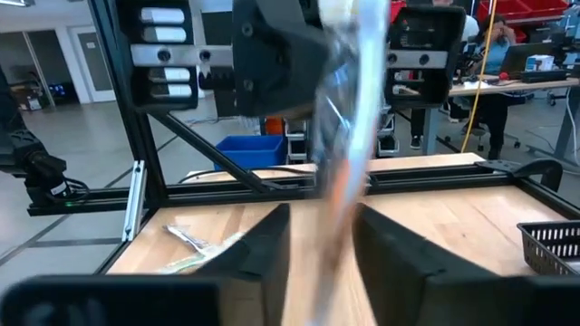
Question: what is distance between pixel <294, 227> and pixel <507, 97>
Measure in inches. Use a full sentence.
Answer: From pixel <294, 227> to pixel <507, 97> it is 106.5 in.

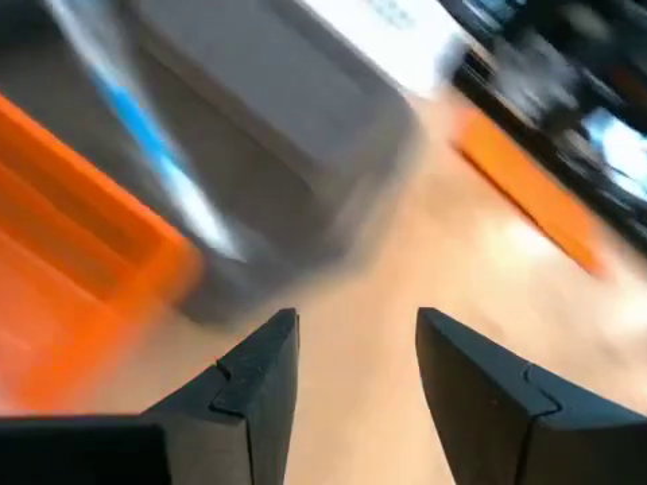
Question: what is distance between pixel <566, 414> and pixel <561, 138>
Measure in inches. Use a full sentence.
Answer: From pixel <566, 414> to pixel <561, 138> it is 20.7 in.

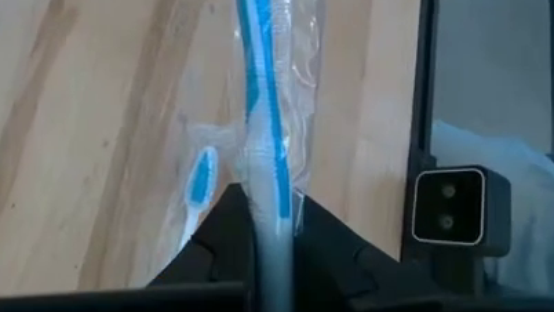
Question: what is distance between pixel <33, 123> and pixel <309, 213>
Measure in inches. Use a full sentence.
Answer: From pixel <33, 123> to pixel <309, 213> it is 5.7 in.

